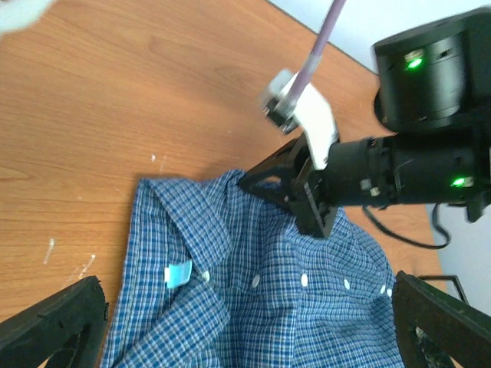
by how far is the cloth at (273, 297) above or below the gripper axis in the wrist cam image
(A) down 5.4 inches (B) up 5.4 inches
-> (A)
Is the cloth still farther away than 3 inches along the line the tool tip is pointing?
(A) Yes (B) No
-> (A)
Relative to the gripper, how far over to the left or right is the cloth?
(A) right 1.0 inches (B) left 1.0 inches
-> (A)
